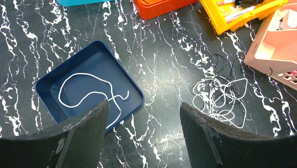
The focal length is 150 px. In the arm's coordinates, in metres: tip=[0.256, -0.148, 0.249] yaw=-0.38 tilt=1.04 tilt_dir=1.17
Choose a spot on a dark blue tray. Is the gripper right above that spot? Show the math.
Dark blue tray: at (45, 82)
Going straight down, the gripper lands at: (142, 108)
Offset right in the image ≈ -0.227 m
Offset up in the image ≈ 0.059 m
Image right, in the arm's axes = (cos(yaw), sin(yaw)) = (cos(-0.38), sin(-0.38)) = (0.929, -0.371)
Image up, in the arm's axes = (-sin(yaw), cos(yaw)) = (0.371, 0.929)
Move = offset right × image right + offset up × image up = -0.227 × (0.929, -0.371) + 0.059 × (0.371, 0.929) = (-0.189, 0.139) m
Goal = tip + move = (0.256, -0.148) + (-0.189, 0.139) = (0.067, -0.009) m
Length of the move = √((-0.189)² + 0.139²) = 0.235 m
Lined up (within 0.02 m)? 0.235 ≥ 0.02, so no
